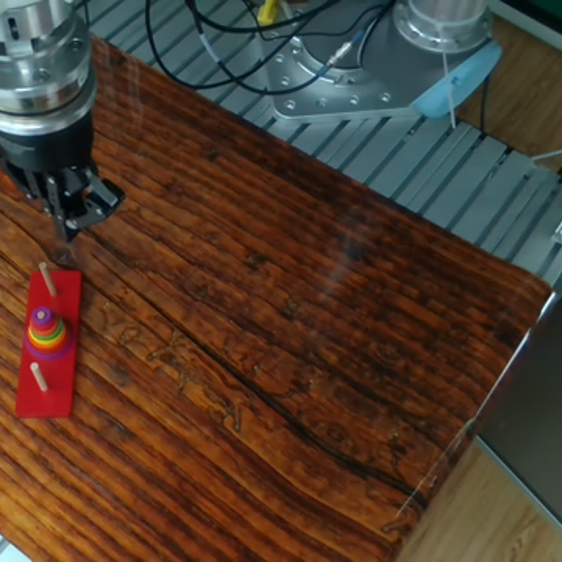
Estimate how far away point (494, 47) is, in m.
0.85
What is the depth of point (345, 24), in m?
0.92
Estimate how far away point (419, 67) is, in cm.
86.0
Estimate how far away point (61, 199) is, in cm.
58.1
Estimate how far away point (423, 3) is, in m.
0.80
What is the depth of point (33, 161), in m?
0.52
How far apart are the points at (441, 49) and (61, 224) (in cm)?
49.5
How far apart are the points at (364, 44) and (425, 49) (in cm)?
9.9
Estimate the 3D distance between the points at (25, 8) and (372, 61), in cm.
60.4
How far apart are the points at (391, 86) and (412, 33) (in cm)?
9.4
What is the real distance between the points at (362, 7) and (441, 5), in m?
0.14
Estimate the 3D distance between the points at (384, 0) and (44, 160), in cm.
56.9
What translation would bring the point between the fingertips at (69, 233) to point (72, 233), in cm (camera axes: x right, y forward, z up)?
0.6, -2.0, -0.1
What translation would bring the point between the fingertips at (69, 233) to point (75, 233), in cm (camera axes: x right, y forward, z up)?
0.9, -2.0, -0.1
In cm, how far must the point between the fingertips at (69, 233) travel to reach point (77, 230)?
2.3
